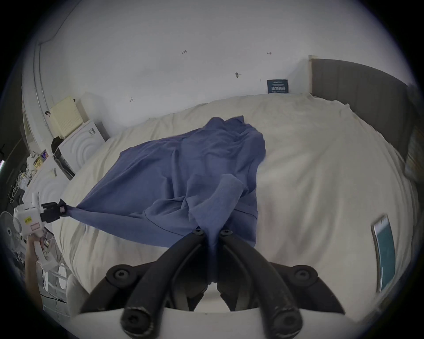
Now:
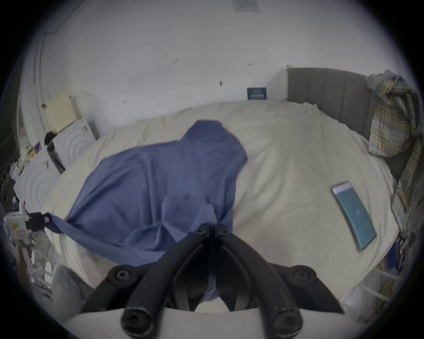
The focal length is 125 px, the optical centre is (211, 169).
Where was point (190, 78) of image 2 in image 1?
[201, 71]
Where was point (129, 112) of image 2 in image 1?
[138, 111]
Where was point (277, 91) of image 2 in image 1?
[299, 83]
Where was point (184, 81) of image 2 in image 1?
[196, 74]
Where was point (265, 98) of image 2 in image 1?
[287, 91]
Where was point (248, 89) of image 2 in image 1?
[268, 81]
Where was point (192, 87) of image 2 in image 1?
[205, 81]
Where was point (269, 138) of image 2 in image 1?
[309, 154]
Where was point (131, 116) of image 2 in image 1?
[139, 115]
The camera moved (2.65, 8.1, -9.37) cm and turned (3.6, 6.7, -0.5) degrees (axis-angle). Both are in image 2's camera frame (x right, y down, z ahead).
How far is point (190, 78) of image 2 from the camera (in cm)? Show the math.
Same point in image 1: (201, 71)
Lens distortion: too large to triangulate
Depth ≈ 87.9 cm
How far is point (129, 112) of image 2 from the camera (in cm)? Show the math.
Same point in image 1: (138, 111)
Lens distortion: too large to triangulate
Depth ≈ 104.9 cm
